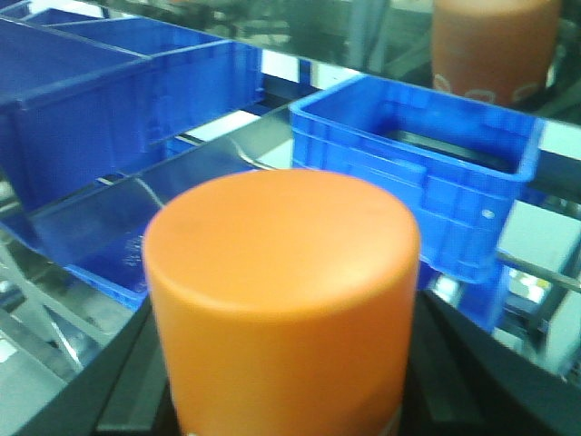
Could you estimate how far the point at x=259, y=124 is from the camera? Depth: 0.918 metres.
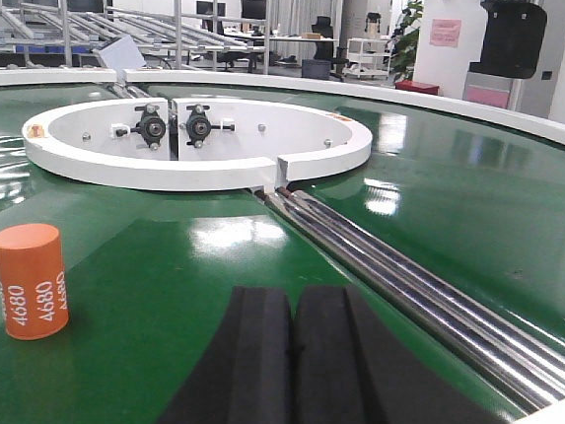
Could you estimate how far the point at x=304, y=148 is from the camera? Depth: 1.121 metres.
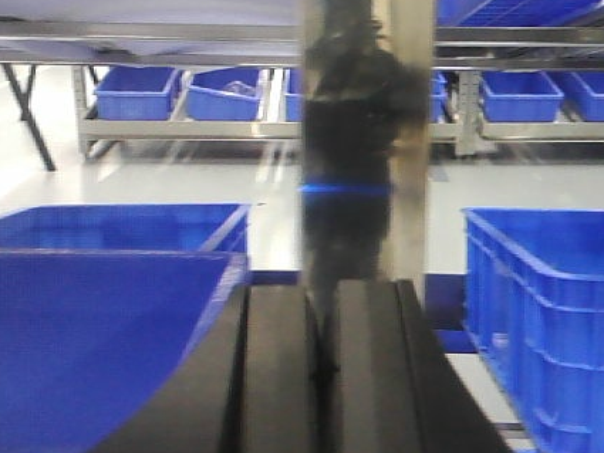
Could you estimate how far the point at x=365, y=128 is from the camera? Depth: 0.250 metres.
